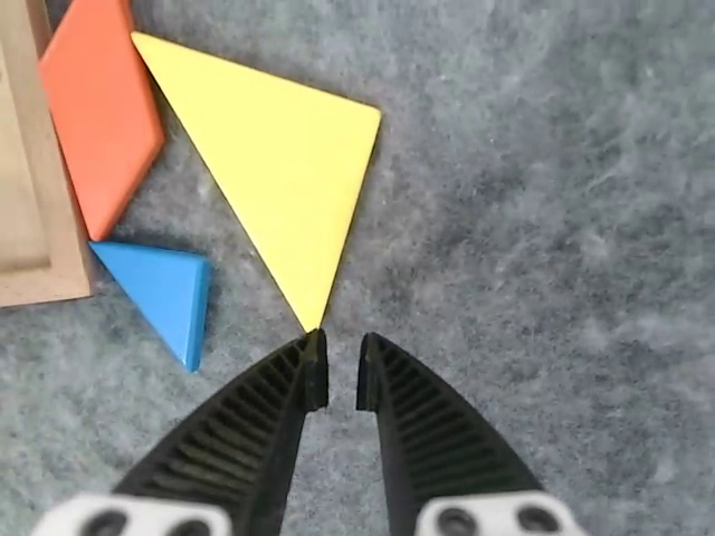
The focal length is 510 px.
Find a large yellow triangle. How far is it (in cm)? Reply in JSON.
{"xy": [284, 145], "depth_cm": 14.7}
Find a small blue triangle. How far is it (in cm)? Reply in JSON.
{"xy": [168, 281], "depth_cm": 15.0}
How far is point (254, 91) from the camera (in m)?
0.144
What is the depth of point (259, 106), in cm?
14.5
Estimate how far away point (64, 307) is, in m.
0.162
